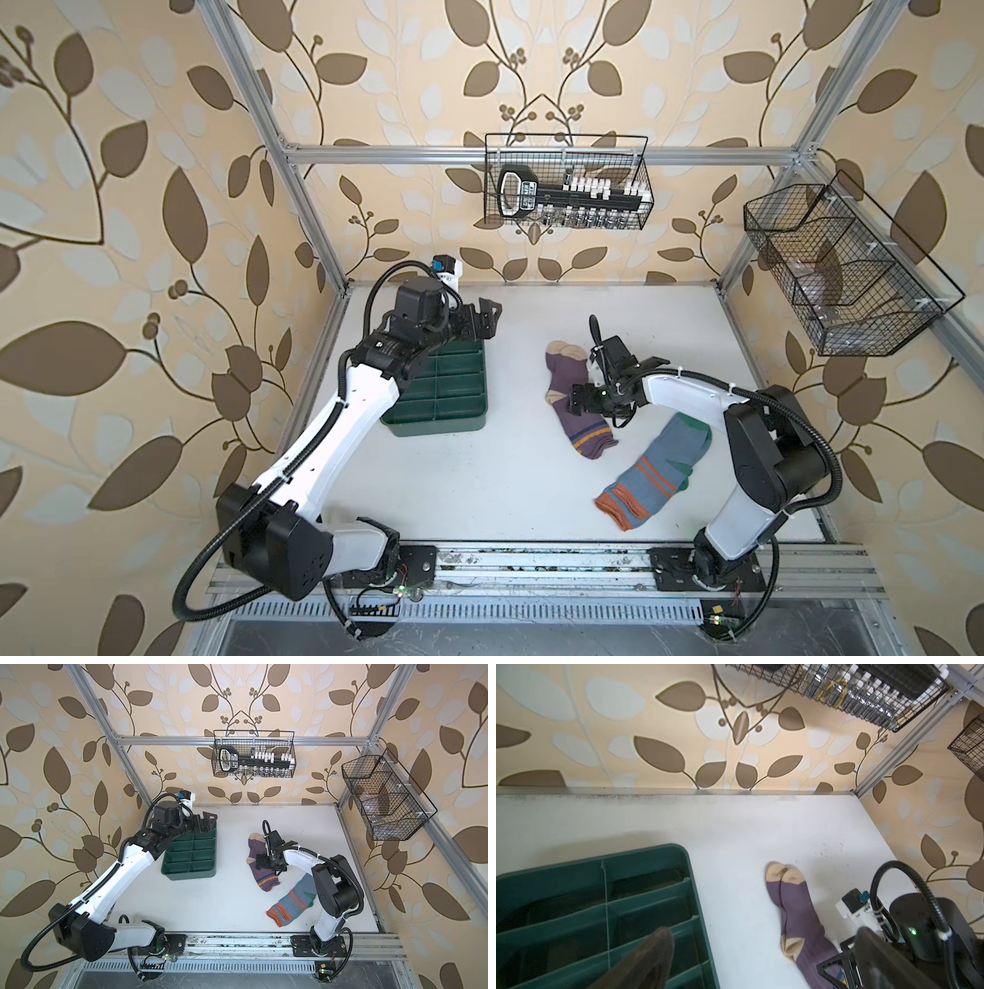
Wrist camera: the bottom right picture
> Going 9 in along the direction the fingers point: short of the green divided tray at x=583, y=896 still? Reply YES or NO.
NO
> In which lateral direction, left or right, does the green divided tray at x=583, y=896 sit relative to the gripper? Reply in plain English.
With respect to the fingers, the green divided tray at x=583, y=896 is located on the left.
